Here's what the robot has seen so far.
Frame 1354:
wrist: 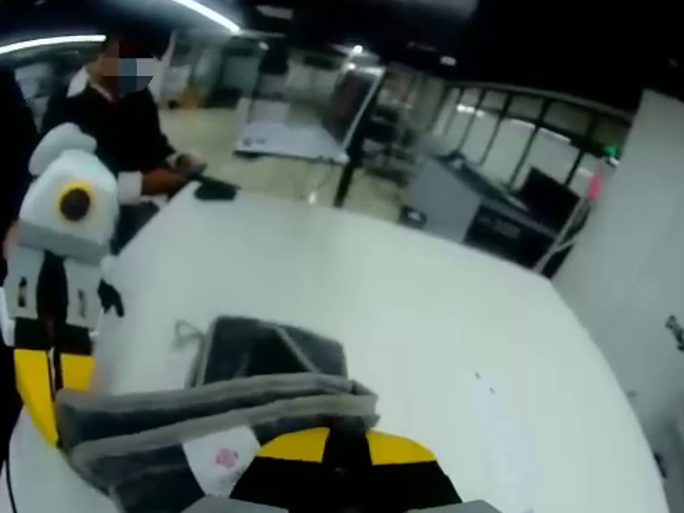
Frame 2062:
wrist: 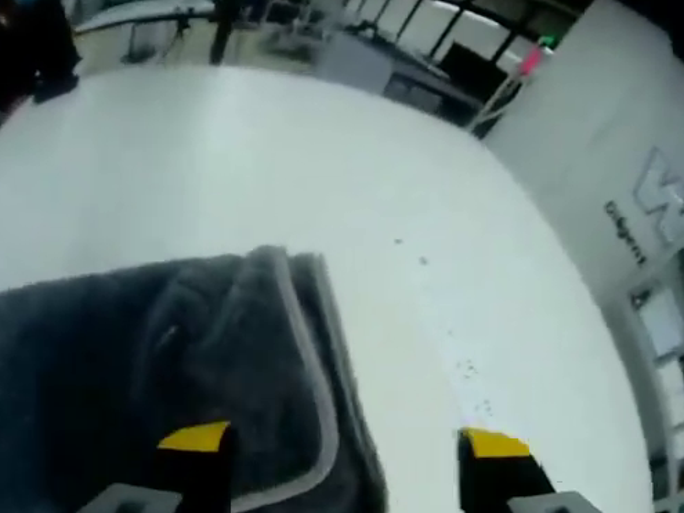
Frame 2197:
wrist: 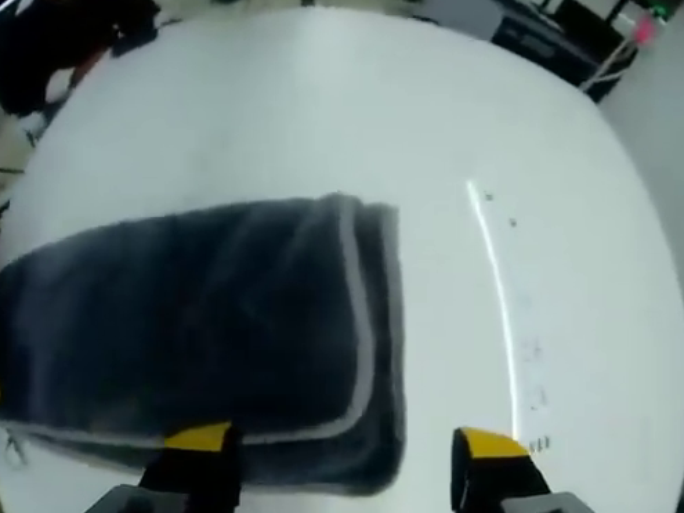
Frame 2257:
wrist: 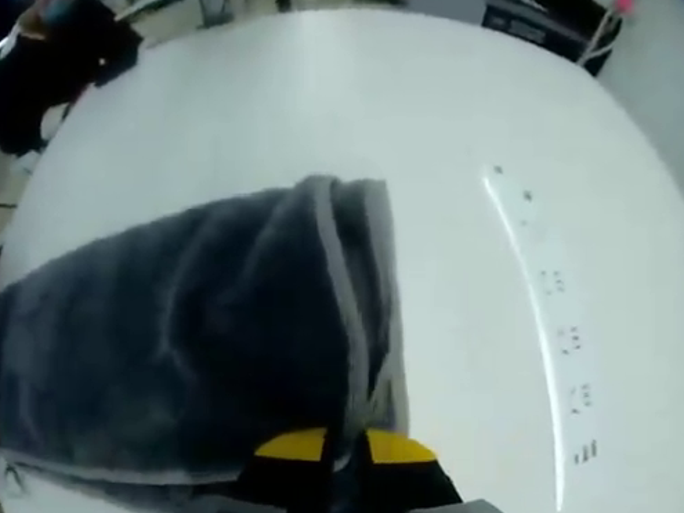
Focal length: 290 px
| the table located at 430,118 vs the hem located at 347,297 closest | the hem |
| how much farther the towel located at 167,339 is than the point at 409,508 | 6.7 centimeters |
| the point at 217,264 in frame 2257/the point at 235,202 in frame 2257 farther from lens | the point at 235,202 in frame 2257 |
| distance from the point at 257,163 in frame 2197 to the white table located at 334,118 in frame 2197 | 9.1 centimeters |
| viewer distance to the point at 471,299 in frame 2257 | 16.2 centimeters |
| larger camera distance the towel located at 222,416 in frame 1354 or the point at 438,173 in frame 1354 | the point at 438,173 in frame 1354 |
